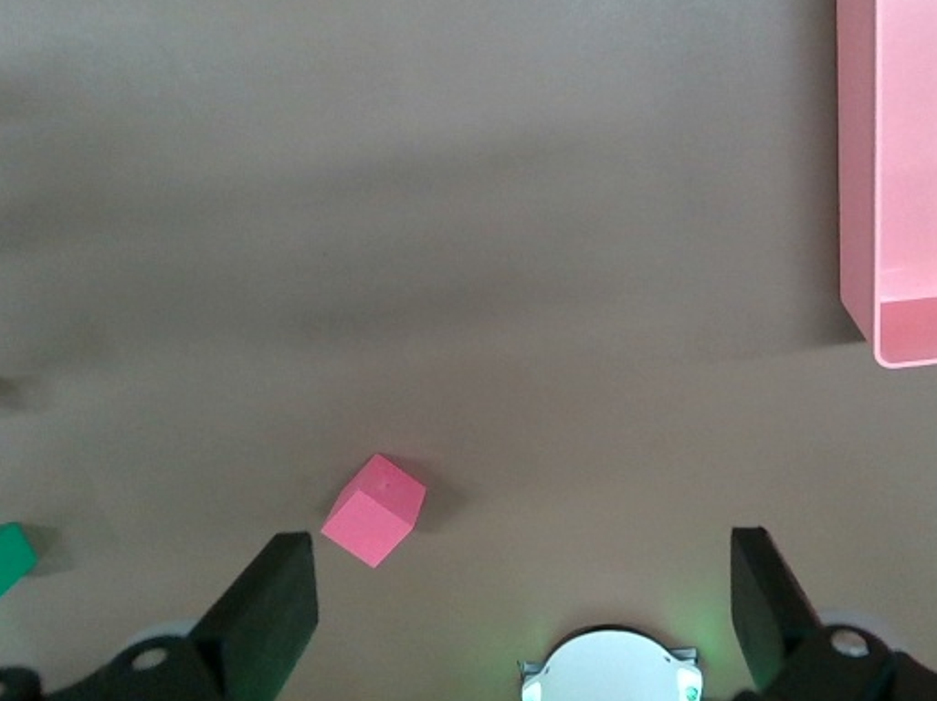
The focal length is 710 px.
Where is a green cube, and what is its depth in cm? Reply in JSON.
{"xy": [15, 554], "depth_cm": 68.7}
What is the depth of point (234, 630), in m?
0.115
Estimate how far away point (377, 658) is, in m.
0.747
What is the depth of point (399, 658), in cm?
74.6
